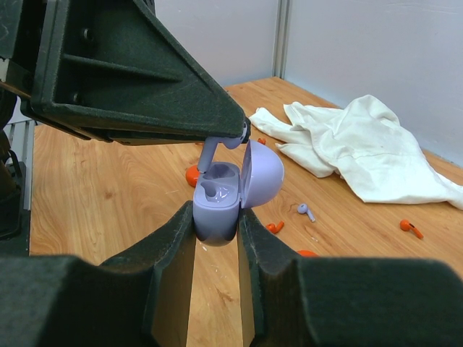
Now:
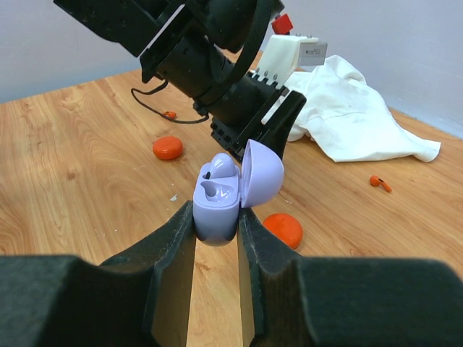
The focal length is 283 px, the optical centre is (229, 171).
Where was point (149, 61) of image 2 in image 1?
moved
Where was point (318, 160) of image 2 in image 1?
[347, 199]
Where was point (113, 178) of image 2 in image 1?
[146, 201]
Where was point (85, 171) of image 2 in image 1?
[121, 192]
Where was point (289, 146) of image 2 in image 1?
[317, 182]
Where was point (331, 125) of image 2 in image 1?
[362, 164]
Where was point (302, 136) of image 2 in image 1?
[332, 174]
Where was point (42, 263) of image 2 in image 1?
on the gripper
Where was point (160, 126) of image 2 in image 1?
[193, 154]
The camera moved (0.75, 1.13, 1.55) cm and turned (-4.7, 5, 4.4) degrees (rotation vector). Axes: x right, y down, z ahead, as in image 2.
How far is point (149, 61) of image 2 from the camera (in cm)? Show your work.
In image 1: it moved, so can't triangulate
Depth ≈ 25.4 cm
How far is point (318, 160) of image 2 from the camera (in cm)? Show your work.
In image 1: (347, 199)
Lens distortion: small
With the camera's turn undone = (347, 199) rotated by (4.7, -5, -4.4) degrees = (319, 167)
Parallax in y = 167 - 160 = 7 px, too small to triangulate
Depth ≈ 45.6 cm
